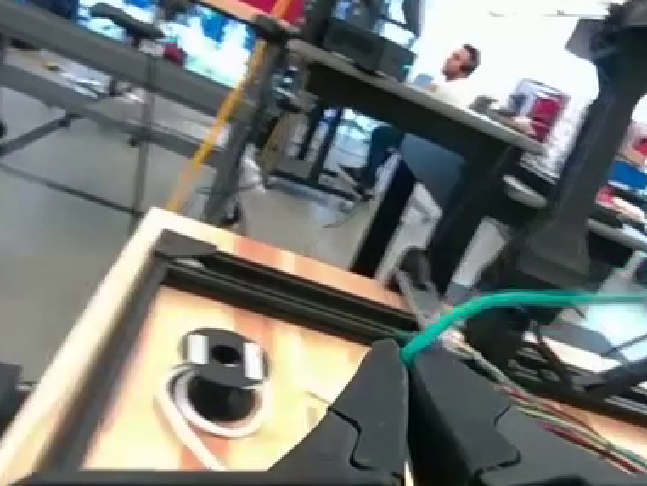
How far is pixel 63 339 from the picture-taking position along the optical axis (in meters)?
1.555

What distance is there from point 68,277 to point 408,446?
195.3 centimetres

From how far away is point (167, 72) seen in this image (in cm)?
192.3

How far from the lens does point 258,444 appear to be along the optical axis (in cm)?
37.7

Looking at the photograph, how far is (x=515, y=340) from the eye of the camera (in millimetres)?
591

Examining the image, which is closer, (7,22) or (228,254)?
(228,254)

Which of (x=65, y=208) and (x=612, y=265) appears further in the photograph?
(x=65, y=208)

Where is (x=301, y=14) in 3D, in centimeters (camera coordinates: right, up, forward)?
(-3.6, 38.3, 94.2)

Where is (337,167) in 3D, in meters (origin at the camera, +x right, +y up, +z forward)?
(0.100, 0.527, 3.900)

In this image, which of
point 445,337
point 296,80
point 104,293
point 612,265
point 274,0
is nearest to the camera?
point 104,293

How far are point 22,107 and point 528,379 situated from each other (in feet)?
10.929

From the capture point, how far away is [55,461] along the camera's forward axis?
0.285 meters

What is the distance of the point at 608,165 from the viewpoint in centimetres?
54.3

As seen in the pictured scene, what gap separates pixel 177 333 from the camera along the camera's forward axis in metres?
0.459

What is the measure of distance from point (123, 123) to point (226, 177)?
433 mm

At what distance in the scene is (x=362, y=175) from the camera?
3854mm

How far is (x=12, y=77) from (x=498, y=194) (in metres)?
2.033
